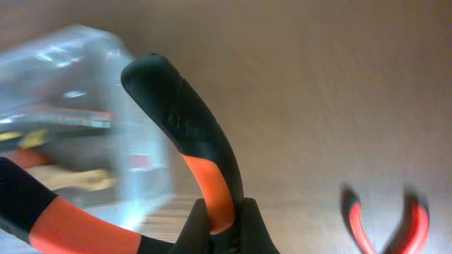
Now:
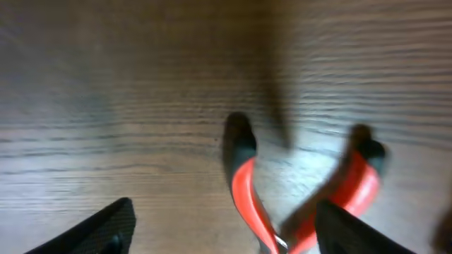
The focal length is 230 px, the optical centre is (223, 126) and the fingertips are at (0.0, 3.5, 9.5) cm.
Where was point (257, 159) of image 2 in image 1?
[361, 210]
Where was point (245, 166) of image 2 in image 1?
[356, 210]
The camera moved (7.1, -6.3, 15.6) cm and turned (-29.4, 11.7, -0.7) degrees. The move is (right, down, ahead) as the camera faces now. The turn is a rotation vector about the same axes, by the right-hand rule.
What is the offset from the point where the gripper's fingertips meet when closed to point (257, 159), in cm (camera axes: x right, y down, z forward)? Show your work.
Match in image 1: (361, 210)
Lens distortion: small
Corrected for the turn = (361, 210) rotated by (29.4, -11.7, 0.7) degrees = (298, 87)
Disparity in y = 87 - 159 = -72 px
Pixels from centre = 87 - 126 = -39 px
Depth = (focal length * move down - pixels from centre * move ahead) / disparity = (230 * (-6.3) - (-39) * 15.6) / (-72) = (-1449 - (-608.4)) / (-72) = -840.6 / (-72) = 11.7 cm
Right of the camera = (x - centre x) * depth / focal length = (257 - 223) * 11.7 / 230 = 1.7 cm
Down from the camera = (y - centre y) * depth / focal length = (159 - 126) * 11.7 / 230 = 1.7 cm
From the fingertips = (right, down, depth) - fingertips = (1.7, 1.7, 11.7) - (0.0, 3.5, 9.5) = (1.7, -1.8, 2.2) cm
Between the fingers? no
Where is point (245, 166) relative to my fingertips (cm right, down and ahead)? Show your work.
Match in image 1: (356, 210)
Lens distortion: small
Corrected for the turn = (356, 210) rotated by (29.4, -11.7, 0.7) degrees = (294, 87)
Disparity in y = 87 - 166 = -79 px
Pixels from centre = 87 - 126 = -39 px
Depth = (focal length * move down - pixels from centre * move ahead) / disparity = (230 * (-6.3) - (-39) * 15.6) / (-79) = (-1449 - (-608.4)) / (-79) = -840.6 / (-79) = 10.6 cm
Right of the camera = (x - centre x) * depth / focal length = (245 - 223) * 10.6 / 230 = 1.0 cm
Down from the camera = (y - centre y) * depth / focal length = (166 - 126) * 10.6 / 230 = 1.8 cm
From the fingertips = (right, down, depth) - fingertips = (1.0, 1.8, 10.6) - (0.0, 3.5, 9.5) = (1.0, -1.7, 1.1) cm
Between the fingers? no
